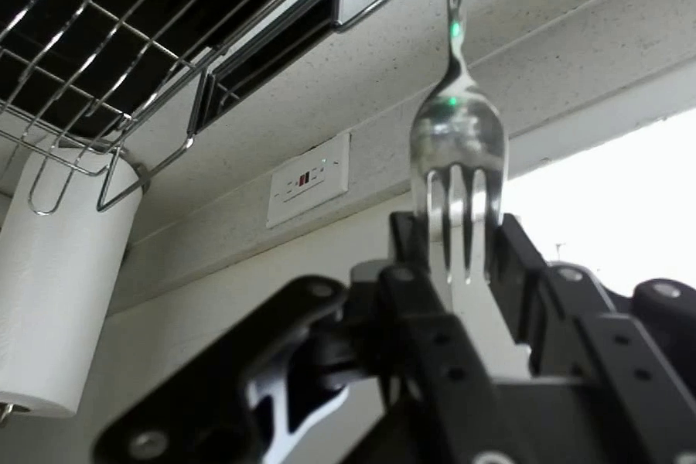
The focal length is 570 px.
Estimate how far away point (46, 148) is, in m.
0.560
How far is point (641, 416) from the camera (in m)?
0.076
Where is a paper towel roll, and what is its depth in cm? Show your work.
Location: (39, 286)
Endpoints: (5, 411), (83, 151)
Apparent size = √((83 − 5)² + (411 − 151)²) = 271 px
Actual size ≈ 26.6 cm
Depth = focal length × actual size ÷ apparent size = 570 × 26.6 ÷ 271 = 55.9 cm
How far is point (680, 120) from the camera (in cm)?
36.5
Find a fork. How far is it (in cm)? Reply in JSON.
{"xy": [456, 127], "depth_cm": 15.2}
